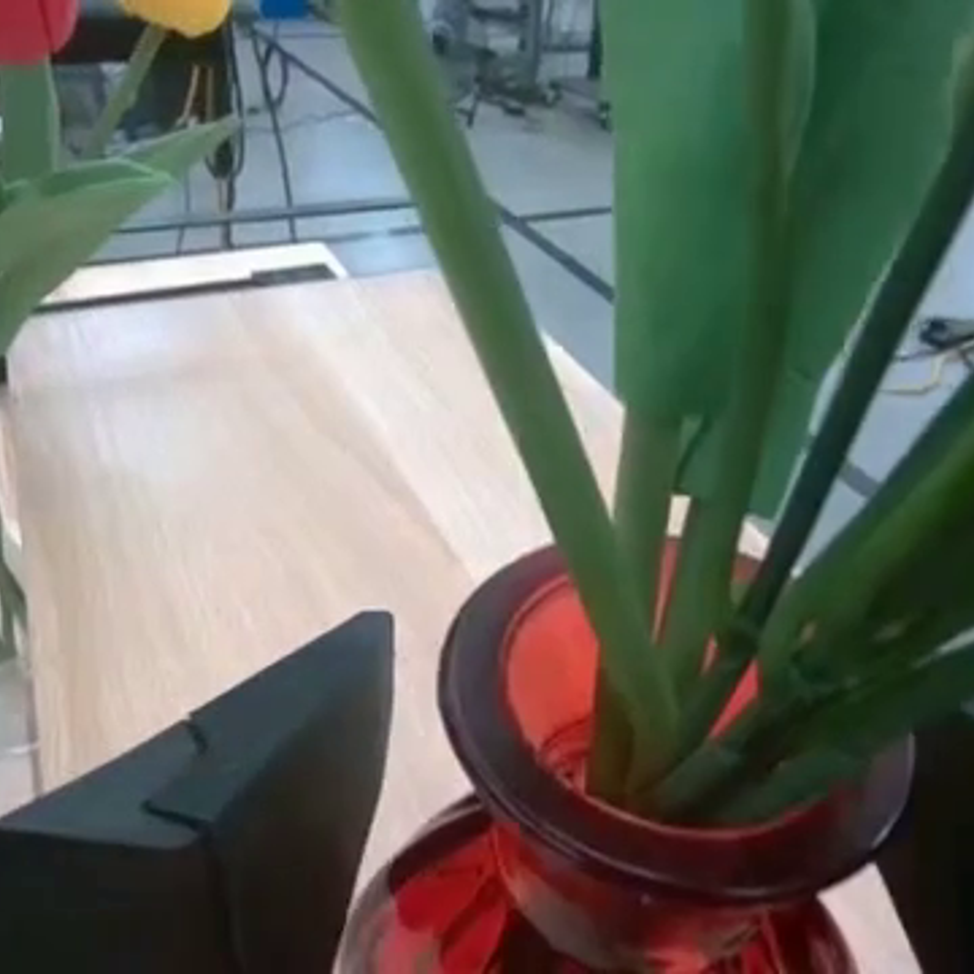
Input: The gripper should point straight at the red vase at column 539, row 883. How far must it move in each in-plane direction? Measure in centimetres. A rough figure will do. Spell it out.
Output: one centimetre to the left, then one centimetre down
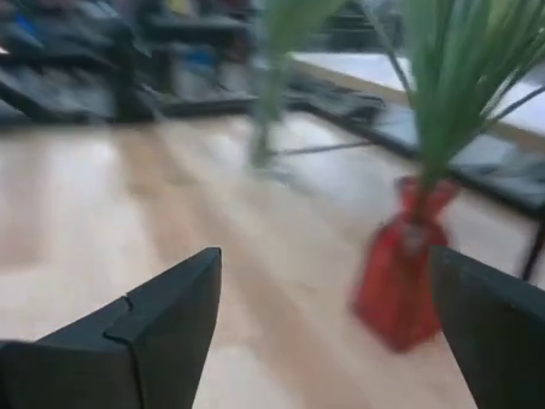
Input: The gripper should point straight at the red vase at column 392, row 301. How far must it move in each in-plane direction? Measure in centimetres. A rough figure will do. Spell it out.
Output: six centimetres to the right, then ten centimetres down
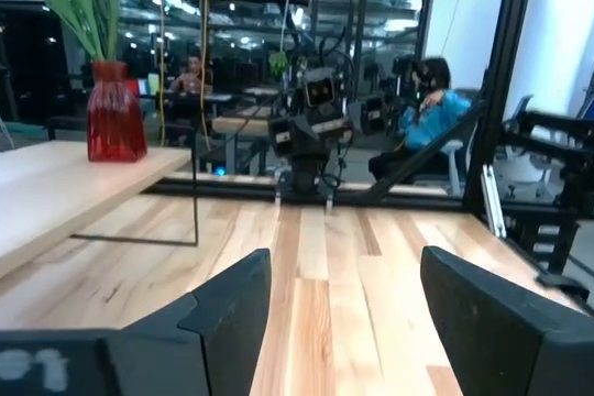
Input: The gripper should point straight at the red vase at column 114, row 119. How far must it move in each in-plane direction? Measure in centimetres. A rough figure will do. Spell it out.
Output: twenty-four centimetres to the left, then one centimetre up
